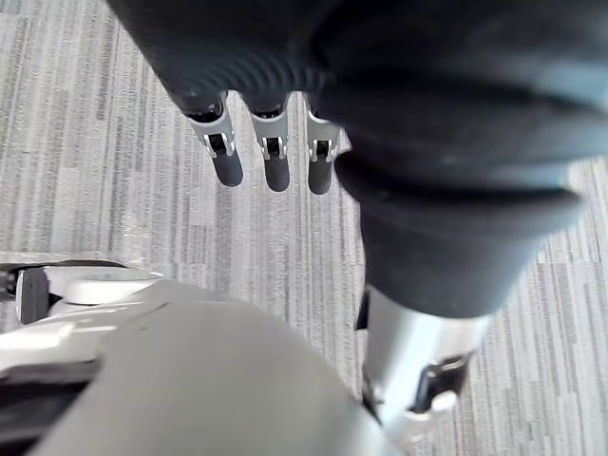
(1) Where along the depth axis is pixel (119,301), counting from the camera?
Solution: 20.9 cm.
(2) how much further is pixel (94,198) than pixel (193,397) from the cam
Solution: 40.2 cm.
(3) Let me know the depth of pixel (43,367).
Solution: 11.9 cm.
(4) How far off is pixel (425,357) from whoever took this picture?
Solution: 7.2 cm.
